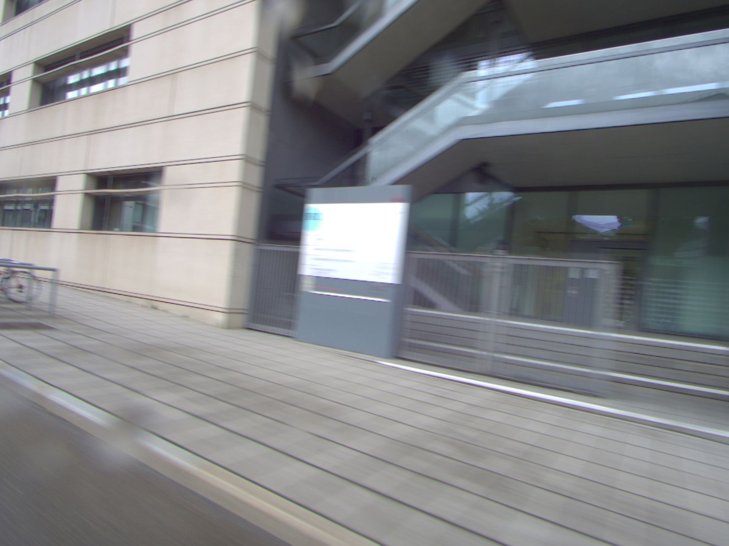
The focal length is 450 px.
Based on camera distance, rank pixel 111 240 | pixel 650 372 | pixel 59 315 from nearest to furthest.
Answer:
pixel 650 372, pixel 59 315, pixel 111 240

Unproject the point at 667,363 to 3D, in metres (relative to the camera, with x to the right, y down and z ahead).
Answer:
(5.63, 1.63, 8.01)

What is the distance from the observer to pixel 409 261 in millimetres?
8455

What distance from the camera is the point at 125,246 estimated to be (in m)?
12.9

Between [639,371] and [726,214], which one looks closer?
[639,371]

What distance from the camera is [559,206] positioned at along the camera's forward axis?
44.3ft

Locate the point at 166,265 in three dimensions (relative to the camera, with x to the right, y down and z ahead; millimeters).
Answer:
(-5044, -176, 11842)

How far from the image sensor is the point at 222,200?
1082 centimetres

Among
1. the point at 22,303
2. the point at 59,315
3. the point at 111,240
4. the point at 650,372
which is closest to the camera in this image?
the point at 650,372

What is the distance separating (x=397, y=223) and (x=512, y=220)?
674 cm

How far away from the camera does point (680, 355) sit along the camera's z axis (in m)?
8.17

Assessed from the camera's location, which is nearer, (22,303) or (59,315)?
(59,315)

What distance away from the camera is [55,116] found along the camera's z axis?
634 inches

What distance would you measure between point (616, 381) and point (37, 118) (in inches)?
784

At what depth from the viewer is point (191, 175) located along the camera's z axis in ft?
37.9

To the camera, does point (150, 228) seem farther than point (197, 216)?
Yes

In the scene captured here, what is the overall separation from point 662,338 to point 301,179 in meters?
11.0

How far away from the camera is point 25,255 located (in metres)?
16.6

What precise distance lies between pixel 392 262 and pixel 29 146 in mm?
15868

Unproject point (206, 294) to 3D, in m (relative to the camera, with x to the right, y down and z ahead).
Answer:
(-3.70, 0.50, 10.83)

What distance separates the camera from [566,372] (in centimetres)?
844

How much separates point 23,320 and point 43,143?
11.0 meters

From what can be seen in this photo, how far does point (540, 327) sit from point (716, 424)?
457 centimetres
